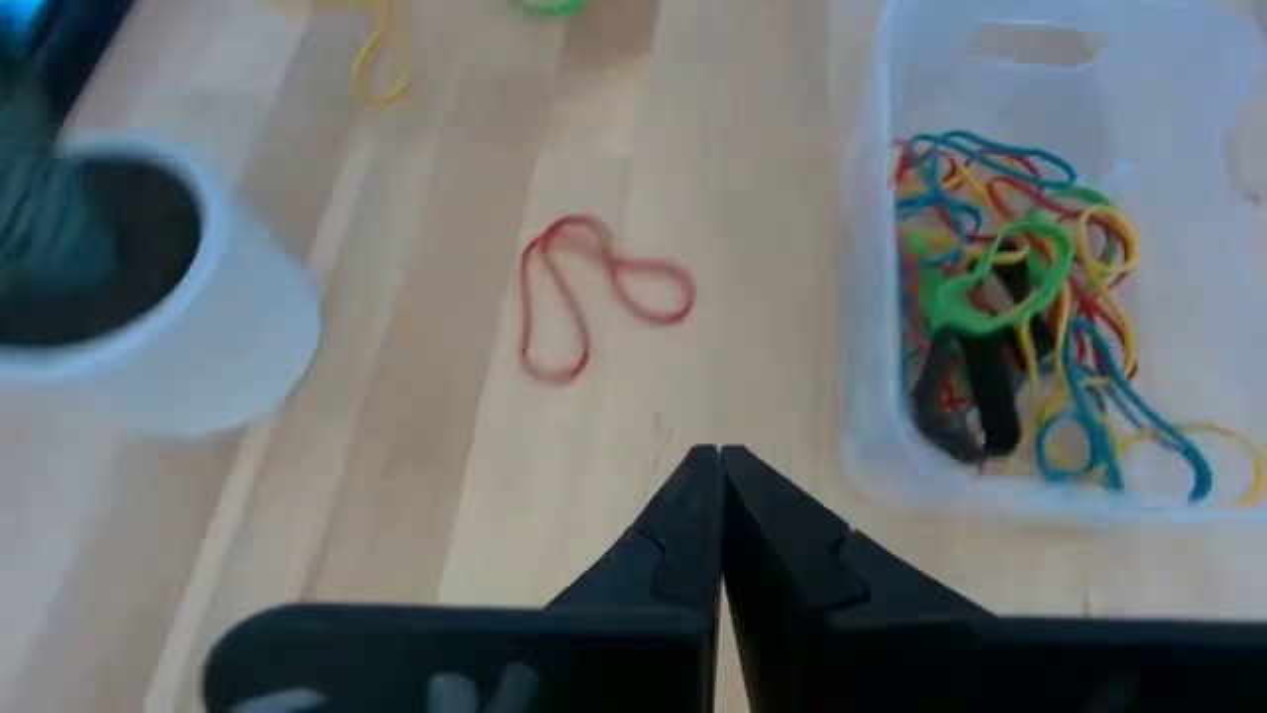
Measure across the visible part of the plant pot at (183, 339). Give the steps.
True span ≈ 9.4 cm
Opposite edges: (129, 420), (209, 169)
Span in the image = sqrt((209 - 129)^2 + (420 - 169)^2) = 263 px
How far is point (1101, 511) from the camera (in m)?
0.25
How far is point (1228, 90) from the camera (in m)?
0.33
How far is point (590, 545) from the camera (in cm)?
24.3
